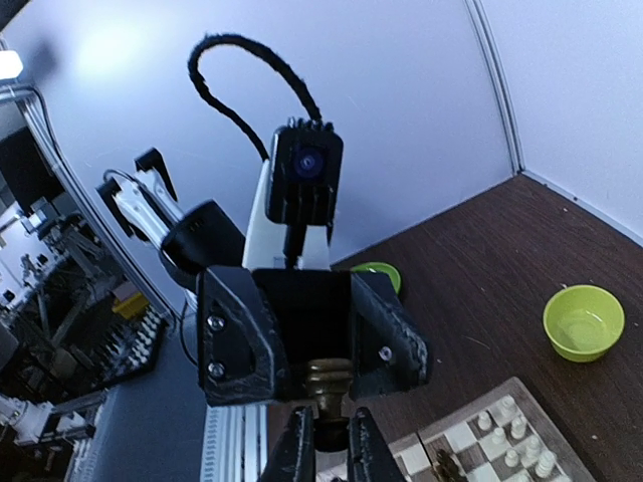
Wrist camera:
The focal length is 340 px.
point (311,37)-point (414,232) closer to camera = point (311,37)
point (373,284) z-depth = 6.1 inches
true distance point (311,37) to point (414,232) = 18.8 inches
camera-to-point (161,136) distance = 25.4 inches
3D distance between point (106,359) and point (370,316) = 39.6 inches
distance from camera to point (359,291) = 6.1 inches
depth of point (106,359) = 32.3 inches
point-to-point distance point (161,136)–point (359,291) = 25.9 inches
